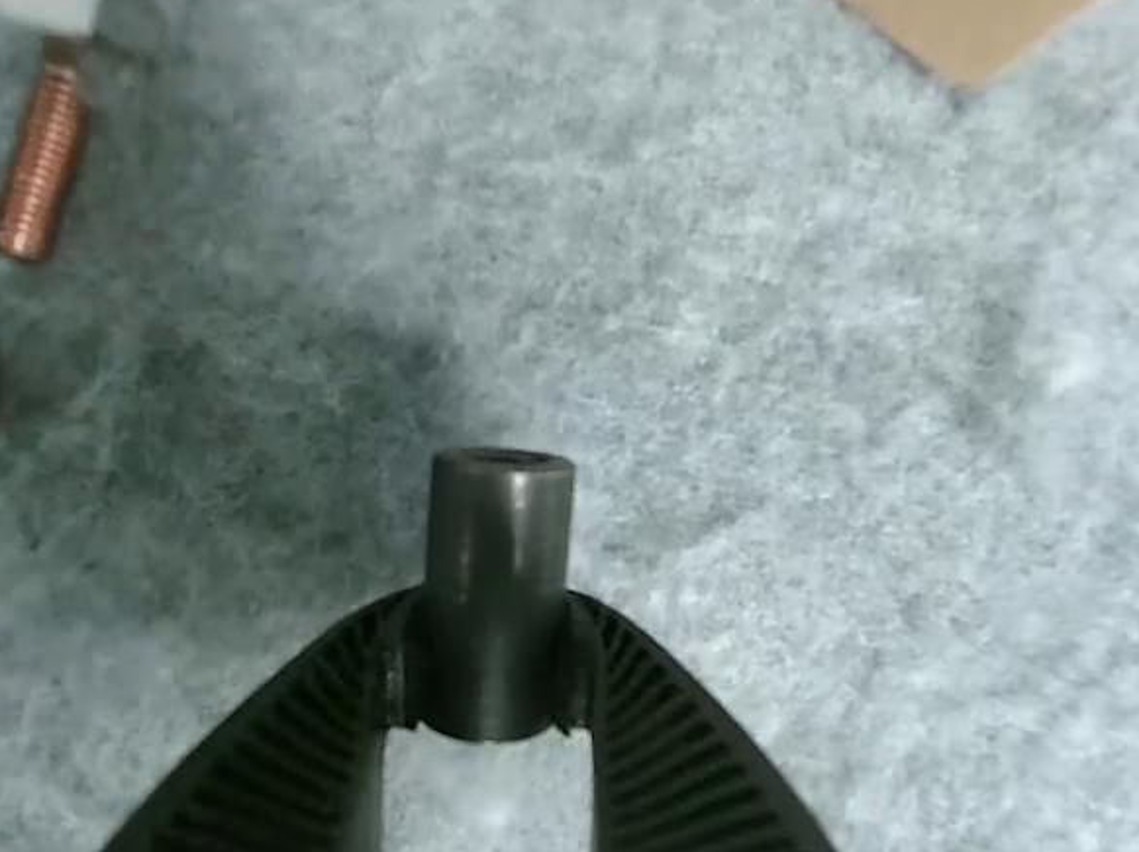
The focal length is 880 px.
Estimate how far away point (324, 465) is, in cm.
14.4
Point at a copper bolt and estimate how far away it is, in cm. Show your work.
Position in the image: (51, 130)
Endpoints: (17, 257), (78, 48)
Apparent size = √((78 - 17)² + (257 - 48)²) = 218 px
Actual size ≈ 3.6 cm
Depth = focal length × actual size / apparent size = 880 × 3.6 / 218 = 14.5 cm
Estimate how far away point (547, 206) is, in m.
0.152
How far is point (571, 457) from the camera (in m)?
0.149
